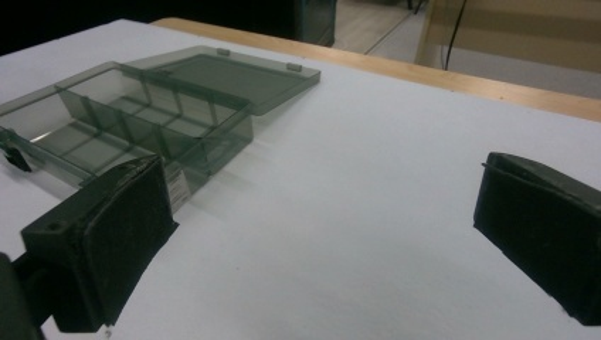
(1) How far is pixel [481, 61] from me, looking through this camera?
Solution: The camera is 170.1 cm from pixel [481, 61].
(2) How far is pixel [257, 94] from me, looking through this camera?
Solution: The camera is 36.2 cm from pixel [257, 94].
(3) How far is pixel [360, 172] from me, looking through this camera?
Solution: The camera is 26.3 cm from pixel [360, 172].
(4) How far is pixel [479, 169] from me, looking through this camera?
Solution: The camera is 26.0 cm from pixel [479, 169].
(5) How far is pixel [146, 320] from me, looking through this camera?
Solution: The camera is 17.5 cm from pixel [146, 320].
